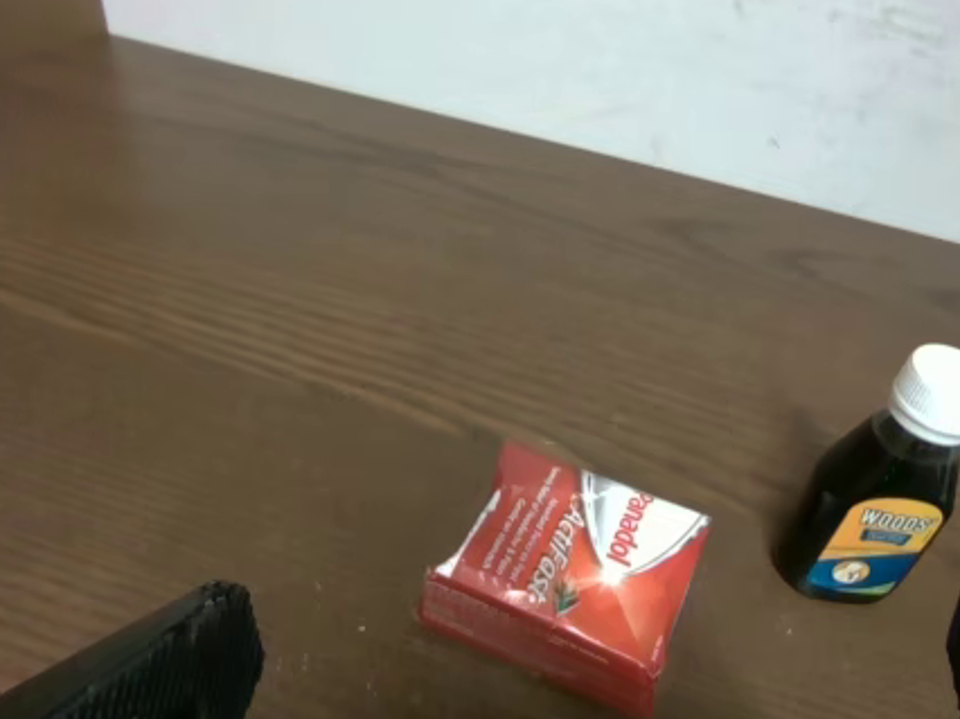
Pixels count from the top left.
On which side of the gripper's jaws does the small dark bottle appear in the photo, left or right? Right.
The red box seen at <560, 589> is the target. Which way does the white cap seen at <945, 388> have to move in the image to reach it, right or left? Left.
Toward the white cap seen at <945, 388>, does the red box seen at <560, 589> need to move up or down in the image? Up.
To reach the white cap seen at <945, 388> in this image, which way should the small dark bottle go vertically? Up.
